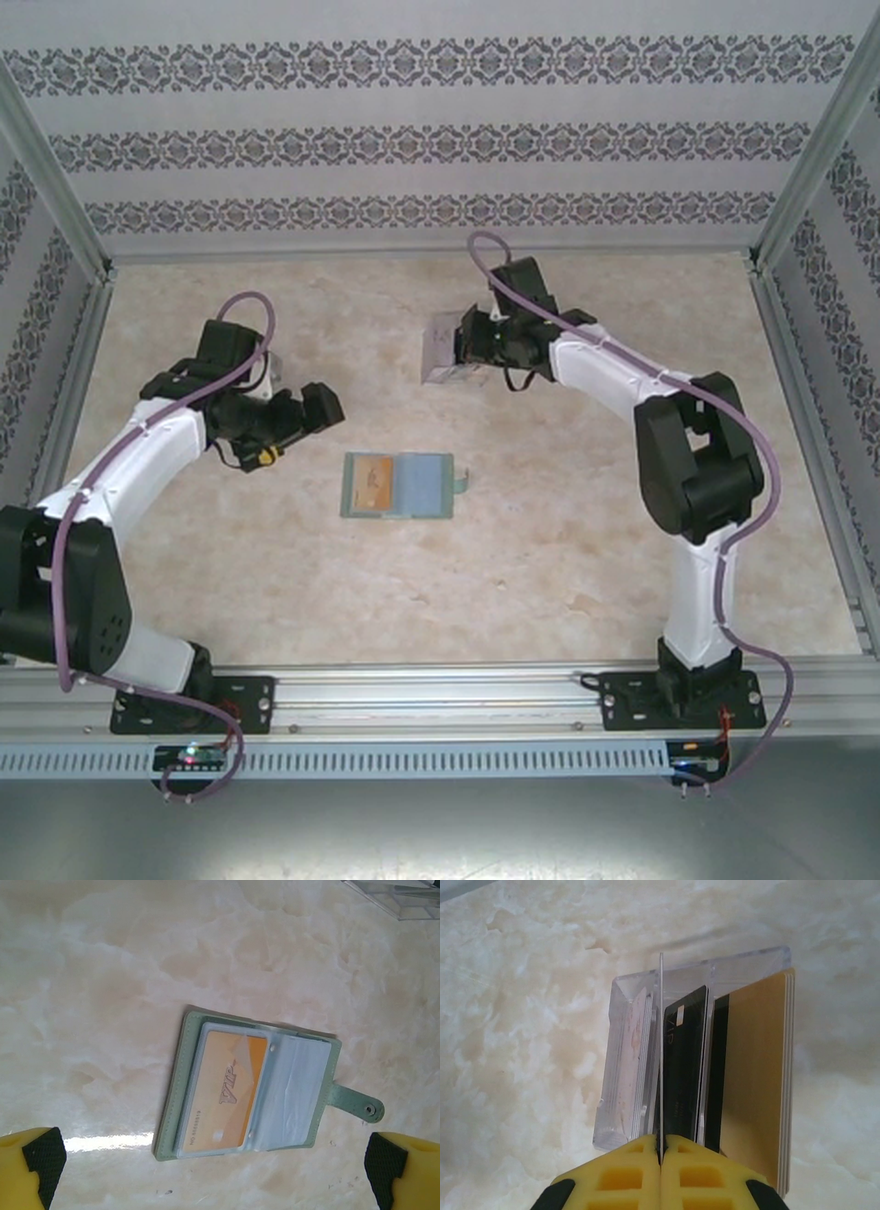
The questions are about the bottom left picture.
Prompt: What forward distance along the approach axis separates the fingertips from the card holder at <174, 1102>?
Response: 3.8 inches

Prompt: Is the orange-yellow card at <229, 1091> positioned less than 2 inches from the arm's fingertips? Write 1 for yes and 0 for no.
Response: 0

